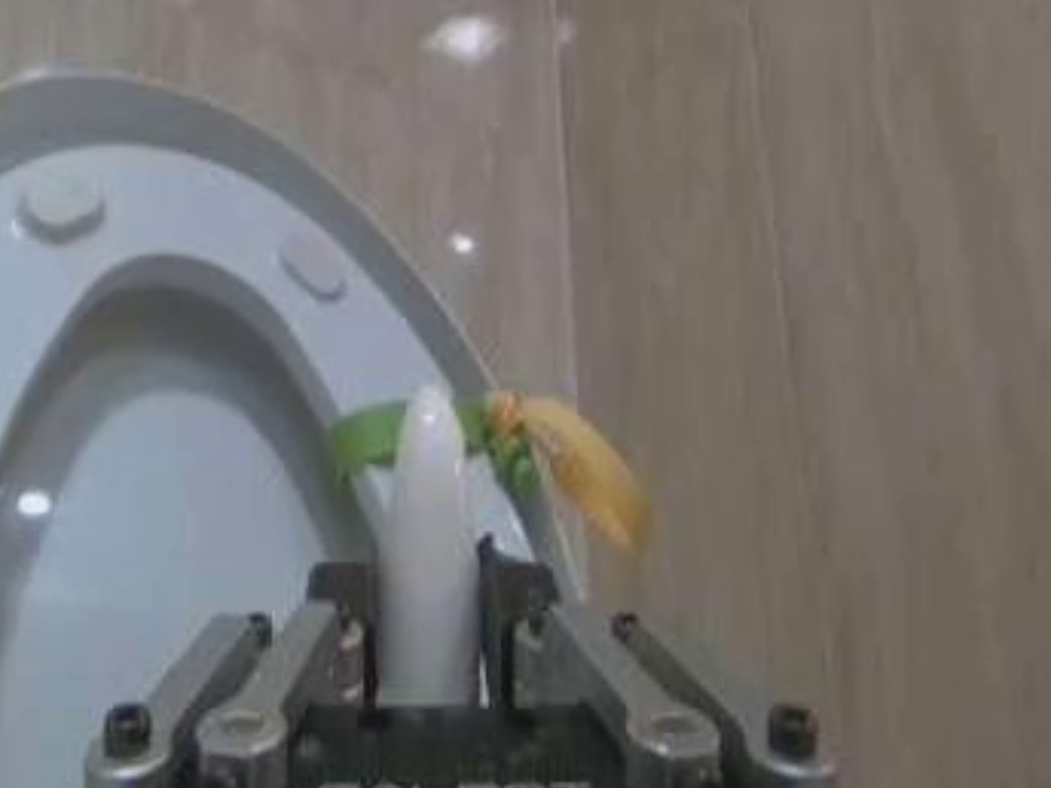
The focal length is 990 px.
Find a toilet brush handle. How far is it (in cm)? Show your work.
Position in the image: (420, 560)
Opposite edges: (377, 546), (475, 546)
Size in the image = 475 - 377 = 98 px
Physical size ≈ 1.9 cm
Distance from the camera = focal length × physical size / size in the image = 990 × 1.9 / 98 = 19.2 cm
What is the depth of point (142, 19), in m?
0.880
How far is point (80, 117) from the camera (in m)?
0.546
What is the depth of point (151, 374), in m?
0.506
